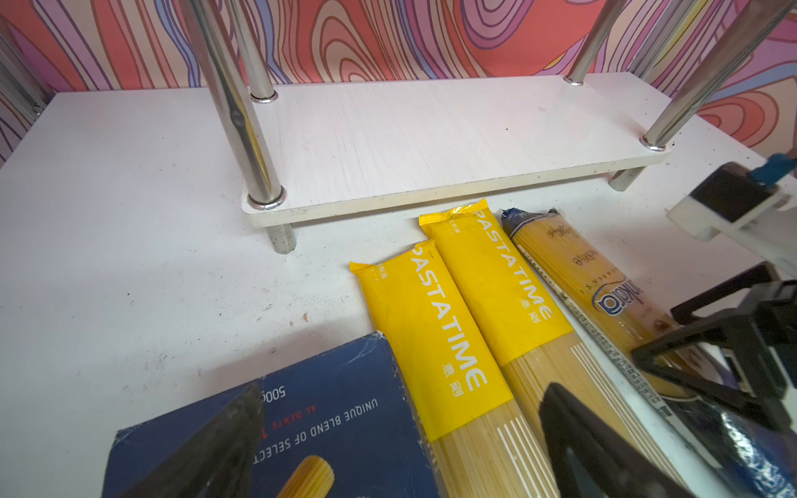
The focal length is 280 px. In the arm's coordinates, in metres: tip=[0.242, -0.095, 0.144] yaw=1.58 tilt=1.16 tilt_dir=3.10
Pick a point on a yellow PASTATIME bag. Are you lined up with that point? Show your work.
Yellow PASTATIME bag: pixel (458, 386)
Spot straight below the gripper: (385, 434)
Offset right in the picture ≈ 0.055 m
Offset up in the picture ≈ 0.033 m
Picture right, in the arm's axes = (cos(yaw), sin(yaw)) = (cos(1.58), sin(1.58)) = (-0.009, 1.000)
Picture up, in the arm's axes = (-sin(yaw), cos(yaw)) = (-1.000, -0.009)
Move = offset right × picture right + offset up × picture up = 0.055 × (-0.009, 1.000) + 0.033 × (-1.000, -0.009) = (-0.033, 0.055) m
New position = tip + move = (0.242, -0.095) + (-0.033, 0.055) = (0.209, -0.040) m
Distance to move = √((-0.033)² + 0.055²) = 0.064 m
Lined up (within 0.02 m)? 0.064 ≥ 0.02, so no
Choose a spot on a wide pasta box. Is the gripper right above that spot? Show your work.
Wide pasta box: pixel (341, 436)
Spot straight below the gripper: (385, 434)
Offset right in the picture ≈ -0.023 m
Offset up in the picture ≈ -0.001 m
Picture right, in the arm's axes = (cos(yaw), sin(yaw)) = (cos(1.58), sin(1.58)) = (-0.009, 1.000)
Picture up, in the arm's axes = (-sin(yaw), cos(yaw)) = (-1.000, -0.009)
Move = offset right × picture right + offset up × picture up = -0.023 × (-0.009, 1.000) + (-0.001) × (-1.000, -0.009) = (0.001, -0.023) m
New position = tip + move = (0.242, -0.095) + (0.001, -0.023) = (0.243, -0.118) m
Distance to move = √(0.001² + (-0.023)²) = 0.023 m
Lined up (within 0.02 m)? 0.023 ≥ 0.02, so no
